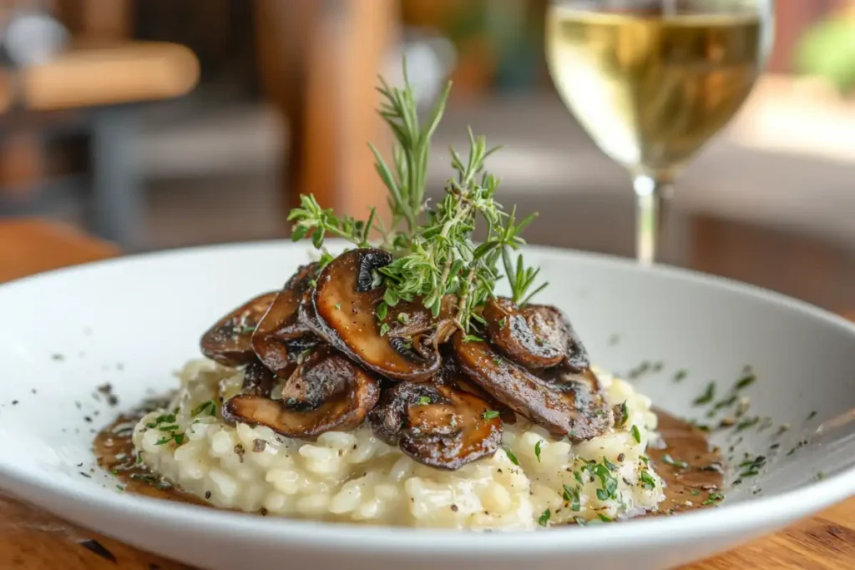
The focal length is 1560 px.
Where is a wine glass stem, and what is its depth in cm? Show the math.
Pixel: (649, 215)
Endpoints: (645, 264), (651, 176)
Size in pixels = sqrt((651 - 645)**2 + (264 - 176)**2) = 88 px
True size ~ 3.2 cm
Depth = focal length * true size / size in pixels = 1560 * 3.2 / 88 = 56.7 cm
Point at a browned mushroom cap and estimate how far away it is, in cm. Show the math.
Pixel: (537, 392)
Endpoints: (455, 350), (610, 425)
Size in pixels = sqrt((610 - 455)**2 + (425 - 350)**2) = 172 px
True size ~ 4.4 cm
Depth = focal length * true size / size in pixels = 1560 * 4.4 / 172 = 39.9 cm
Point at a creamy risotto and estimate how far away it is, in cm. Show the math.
Pixel: (390, 475)
Endpoints: (138, 450), (660, 484)
Size in pixels = sqrt((660 - 138)**2 + (484 - 450)**2) = 523 px
True size ~ 13.3 cm
Depth = focal length * true size / size in pixels = 1560 * 13.3 / 523 = 39.7 cm
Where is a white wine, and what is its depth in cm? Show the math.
Pixel: (652, 78)
Endpoints: (553, 77), (753, 80)
Size in pixels = sqrt((753 - 553)**2 + (80 - 77)**2) = 200 px
True size ~ 6.9 cm
Depth = focal length * true size / size in pixels = 1560 * 6.9 / 200 = 53.8 cm
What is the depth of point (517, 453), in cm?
40.4
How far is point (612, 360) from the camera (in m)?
0.51
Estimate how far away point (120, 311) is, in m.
0.49
